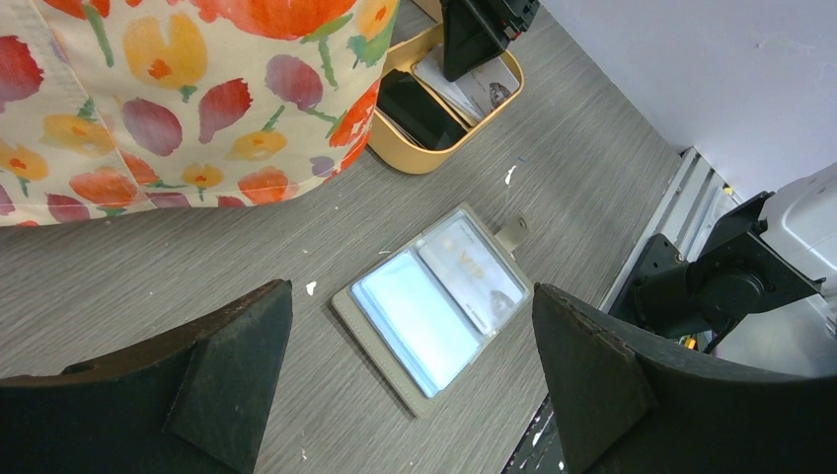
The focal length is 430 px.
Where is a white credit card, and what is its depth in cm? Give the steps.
Position in the image: (475, 276)
Opposite edges: (436, 231), (508, 317)
Size in pixels = √((508 - 436)² + (317 - 231)²) = 112 px
Physical size ≈ 9.2 cm
Distance = focal length · physical size / size in pixels = 430 · 9.2 / 112 = 35.3 cm
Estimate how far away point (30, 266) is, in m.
0.24
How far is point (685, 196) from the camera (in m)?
0.55
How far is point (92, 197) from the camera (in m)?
0.20
